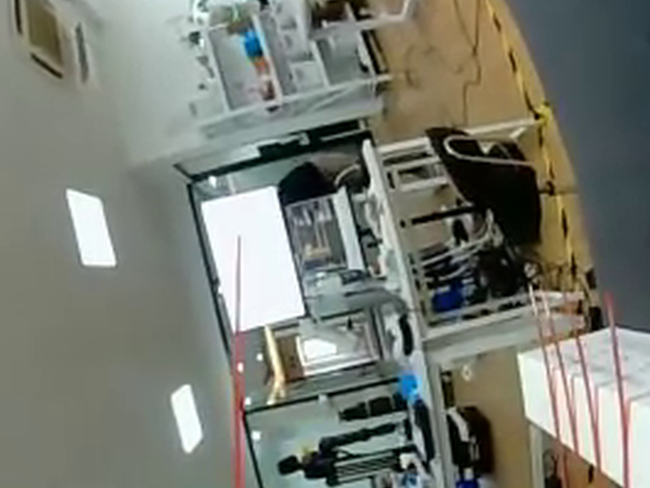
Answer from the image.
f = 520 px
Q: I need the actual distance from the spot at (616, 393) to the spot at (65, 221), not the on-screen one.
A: 352.2 cm
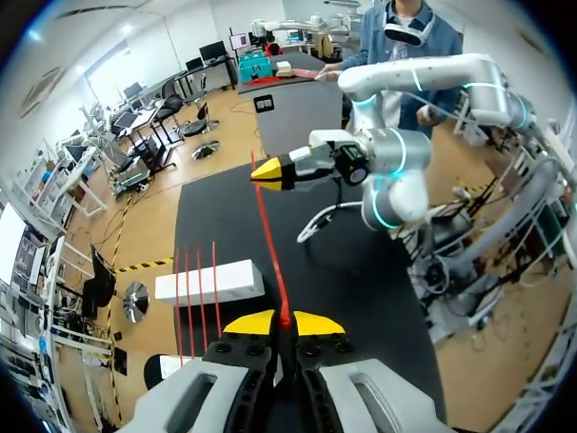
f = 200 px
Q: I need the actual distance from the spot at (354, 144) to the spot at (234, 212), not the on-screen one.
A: 47.3 cm
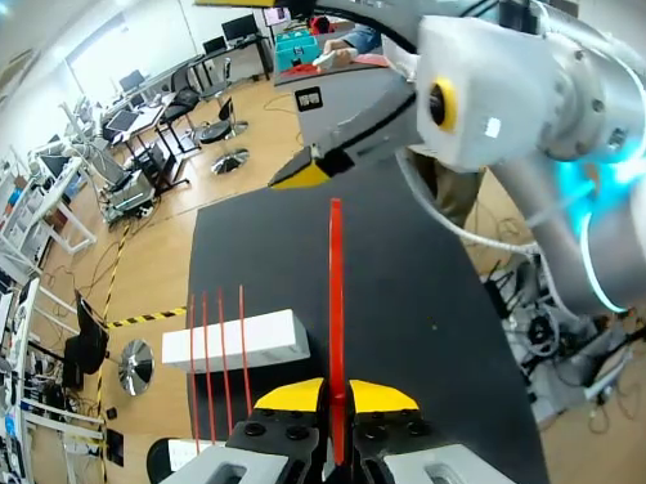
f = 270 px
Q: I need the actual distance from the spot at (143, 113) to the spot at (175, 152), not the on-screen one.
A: 89.7 cm
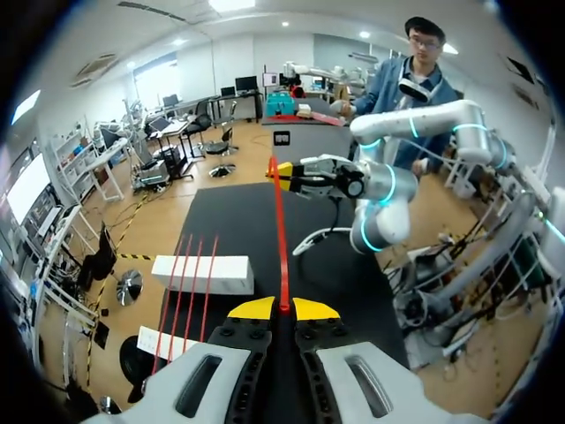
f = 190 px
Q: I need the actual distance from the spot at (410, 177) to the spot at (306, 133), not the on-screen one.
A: 142.9 cm
